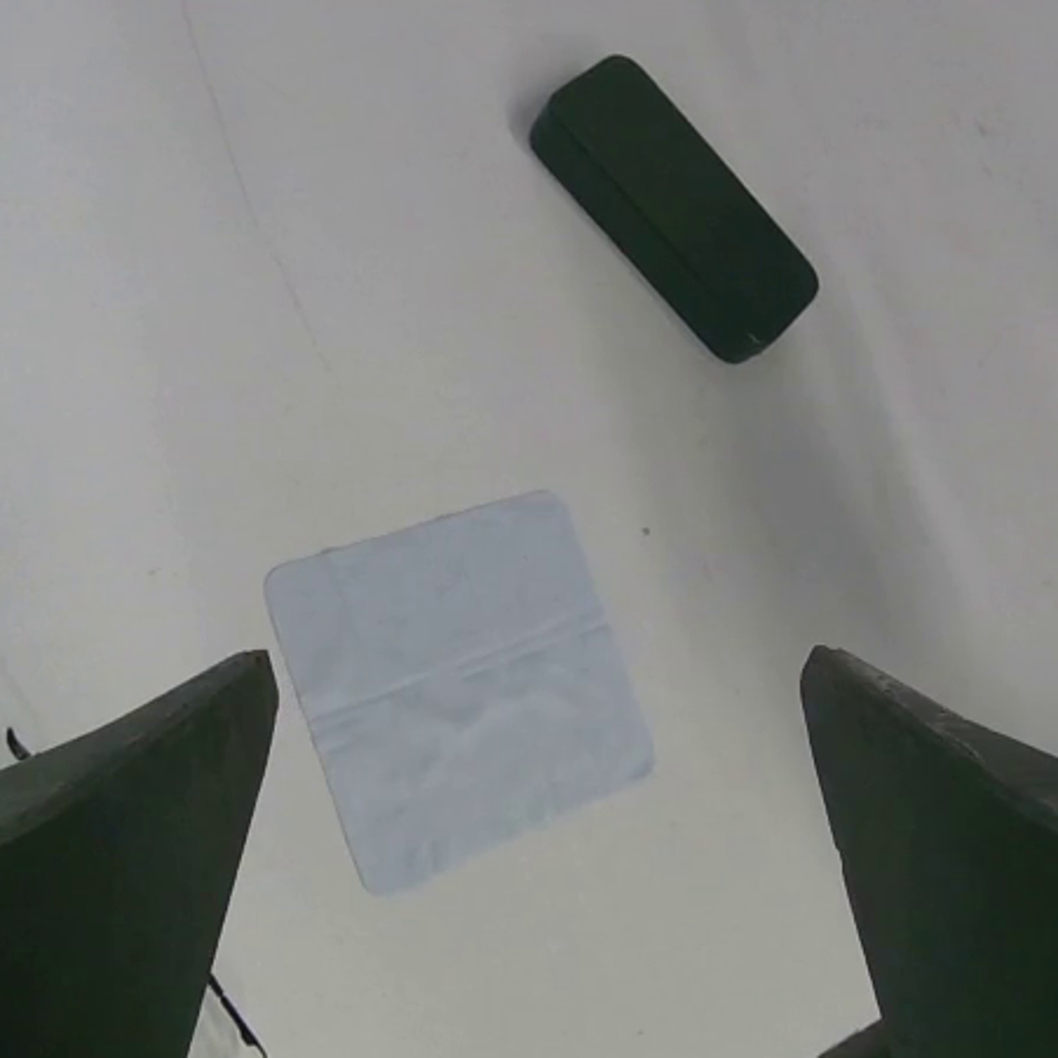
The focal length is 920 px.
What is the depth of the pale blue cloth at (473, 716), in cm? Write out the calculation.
Physical size ≈ 13.4 cm
Opposite edges: (409, 531), (515, 837)
Apparent size = sqrt((515 - 409)^2 + (837 - 531)^2) = 324 px
Distance = focal length * physical size / apparent size = 920 * 13.4 / 324 = 38.0 cm
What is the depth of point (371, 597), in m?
0.374
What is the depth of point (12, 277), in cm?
35.0
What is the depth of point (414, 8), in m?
0.456
